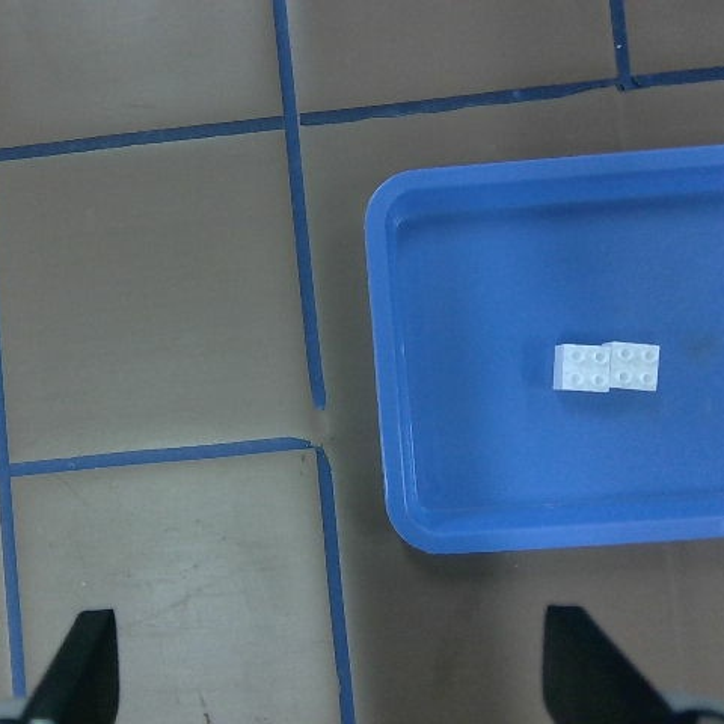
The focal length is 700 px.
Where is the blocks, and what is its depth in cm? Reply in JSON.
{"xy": [608, 367], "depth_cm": 48.5}
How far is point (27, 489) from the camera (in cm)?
52.3
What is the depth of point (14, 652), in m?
0.519
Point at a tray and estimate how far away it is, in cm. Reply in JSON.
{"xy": [472, 483], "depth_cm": 50.6}
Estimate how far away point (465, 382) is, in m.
0.509
